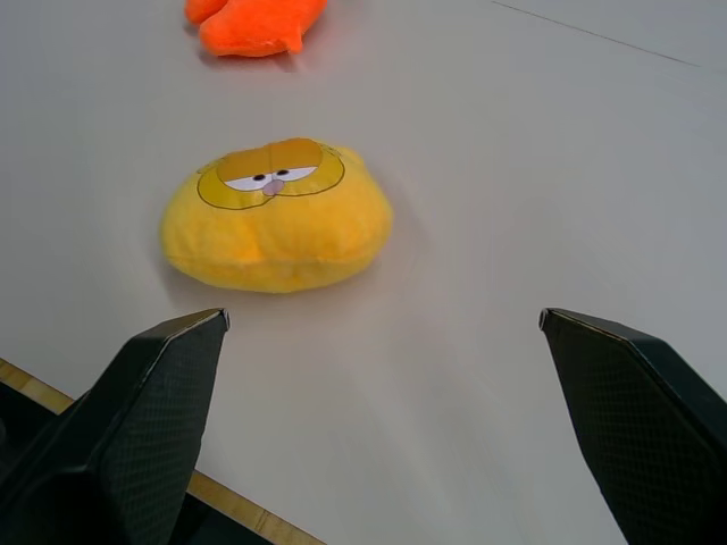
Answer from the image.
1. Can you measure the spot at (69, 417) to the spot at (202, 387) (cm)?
Around 2.8 cm, point to point.
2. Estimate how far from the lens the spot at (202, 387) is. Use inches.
Around 3.4 in.
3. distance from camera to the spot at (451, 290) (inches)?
8.8 in or so.
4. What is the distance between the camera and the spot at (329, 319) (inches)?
8.4 in, roughly.
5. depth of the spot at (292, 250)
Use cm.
Roughly 18.4 cm.
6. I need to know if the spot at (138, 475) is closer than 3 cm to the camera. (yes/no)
No.
